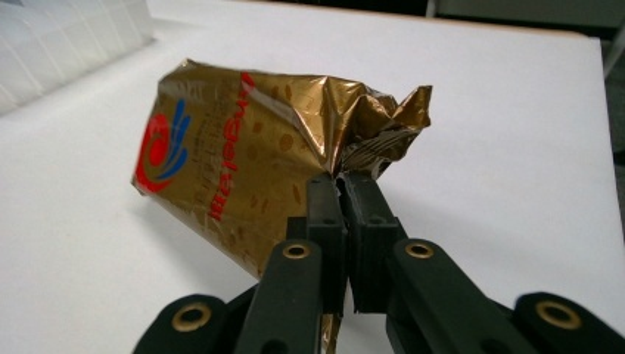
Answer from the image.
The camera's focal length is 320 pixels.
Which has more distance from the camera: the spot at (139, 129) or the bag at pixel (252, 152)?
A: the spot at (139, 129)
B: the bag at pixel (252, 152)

A

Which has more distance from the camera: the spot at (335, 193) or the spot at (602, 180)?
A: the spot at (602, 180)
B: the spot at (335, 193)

A

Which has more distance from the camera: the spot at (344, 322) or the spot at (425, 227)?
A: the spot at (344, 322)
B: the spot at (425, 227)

B

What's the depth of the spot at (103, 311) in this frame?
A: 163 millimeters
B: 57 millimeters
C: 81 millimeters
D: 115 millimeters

A

